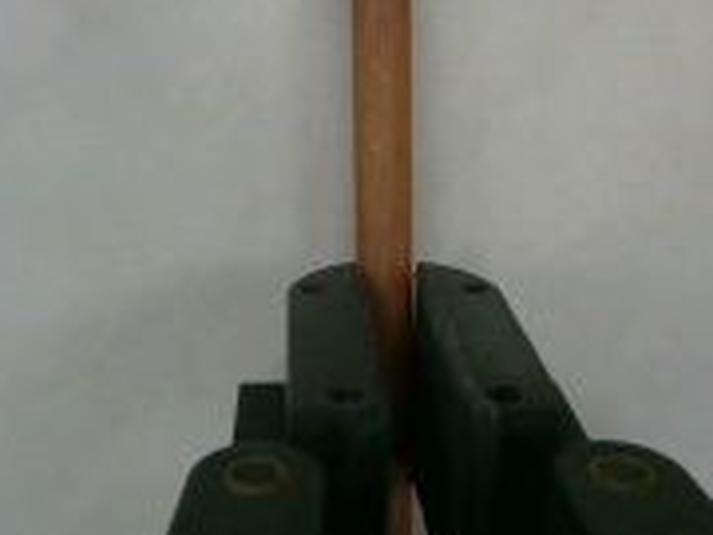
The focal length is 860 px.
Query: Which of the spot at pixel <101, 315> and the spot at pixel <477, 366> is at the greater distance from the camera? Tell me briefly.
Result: The spot at pixel <101, 315> is the farther one.
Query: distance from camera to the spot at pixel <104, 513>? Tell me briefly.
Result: 0.113 m from the camera.
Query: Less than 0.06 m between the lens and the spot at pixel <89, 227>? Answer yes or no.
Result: no
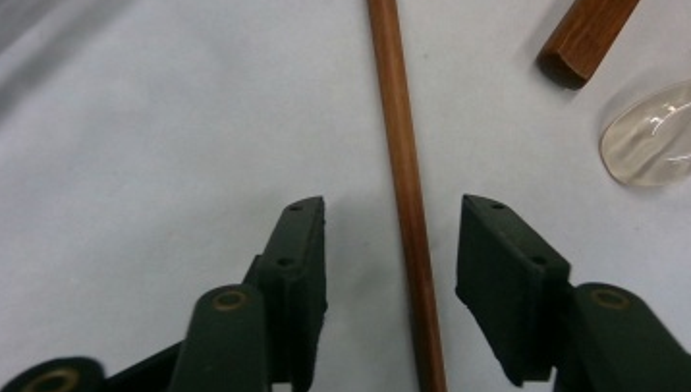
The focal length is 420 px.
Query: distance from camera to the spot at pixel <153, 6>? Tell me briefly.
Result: 0.118 m from the camera.
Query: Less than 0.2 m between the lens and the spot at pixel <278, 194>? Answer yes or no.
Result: yes
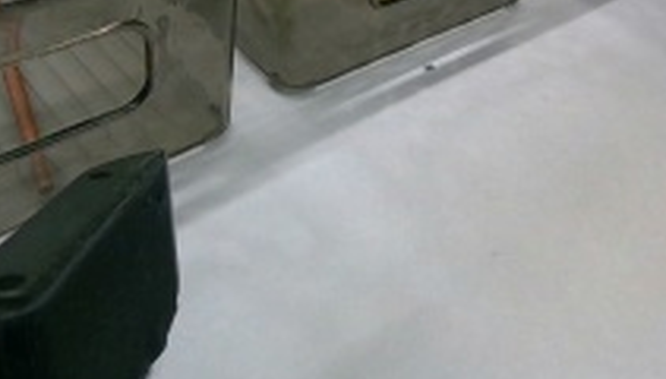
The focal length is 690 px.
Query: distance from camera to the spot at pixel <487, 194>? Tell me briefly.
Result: 0.243 m from the camera.
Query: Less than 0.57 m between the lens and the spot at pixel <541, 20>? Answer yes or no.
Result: yes
